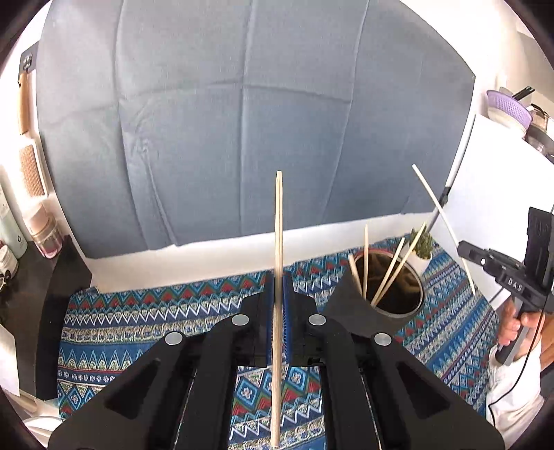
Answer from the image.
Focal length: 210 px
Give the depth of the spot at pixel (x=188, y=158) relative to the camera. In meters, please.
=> 0.314
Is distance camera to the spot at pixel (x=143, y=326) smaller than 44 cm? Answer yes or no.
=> yes
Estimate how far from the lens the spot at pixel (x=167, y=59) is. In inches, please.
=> 8.0
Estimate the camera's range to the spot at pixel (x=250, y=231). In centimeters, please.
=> 46.2
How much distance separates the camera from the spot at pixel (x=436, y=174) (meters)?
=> 0.578
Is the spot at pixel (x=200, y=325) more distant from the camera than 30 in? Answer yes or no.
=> no
